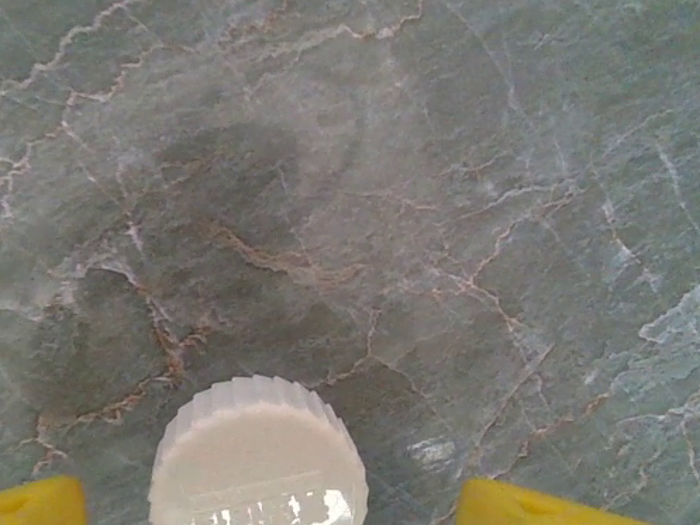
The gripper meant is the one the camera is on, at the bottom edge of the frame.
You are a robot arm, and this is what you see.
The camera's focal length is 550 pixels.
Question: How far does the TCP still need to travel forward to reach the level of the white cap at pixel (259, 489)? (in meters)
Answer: 0.007 m more.

